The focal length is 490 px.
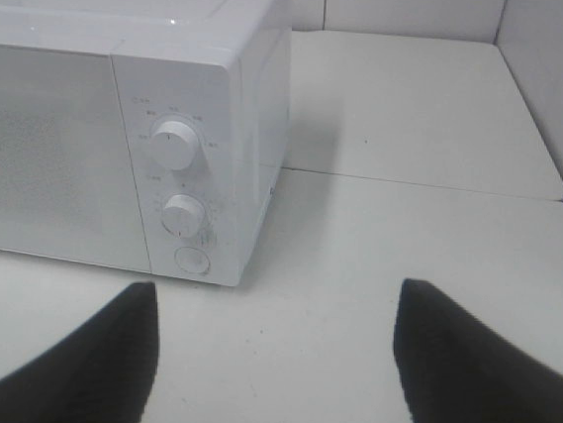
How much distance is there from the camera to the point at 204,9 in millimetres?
446

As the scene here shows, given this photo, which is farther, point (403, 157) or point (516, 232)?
point (403, 157)

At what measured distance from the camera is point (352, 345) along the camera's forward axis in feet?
1.565

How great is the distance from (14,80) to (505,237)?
54.4 cm

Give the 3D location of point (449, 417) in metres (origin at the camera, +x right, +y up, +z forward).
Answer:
(0.031, -0.038, 0.094)

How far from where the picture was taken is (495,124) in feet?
2.641

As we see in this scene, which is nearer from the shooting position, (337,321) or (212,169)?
(212,169)

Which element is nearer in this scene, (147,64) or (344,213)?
(147,64)

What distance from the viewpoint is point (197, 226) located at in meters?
0.436

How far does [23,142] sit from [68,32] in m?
0.111

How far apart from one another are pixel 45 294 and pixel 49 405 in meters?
0.497

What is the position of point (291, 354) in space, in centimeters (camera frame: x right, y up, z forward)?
(0.9, -13.2, 46.7)

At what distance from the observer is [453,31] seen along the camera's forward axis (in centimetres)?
106.7

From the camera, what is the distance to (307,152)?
2.391ft

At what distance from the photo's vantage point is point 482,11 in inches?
40.71

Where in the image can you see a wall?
[553,58]

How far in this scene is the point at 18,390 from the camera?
0.073m

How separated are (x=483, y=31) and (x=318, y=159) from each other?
1.962ft
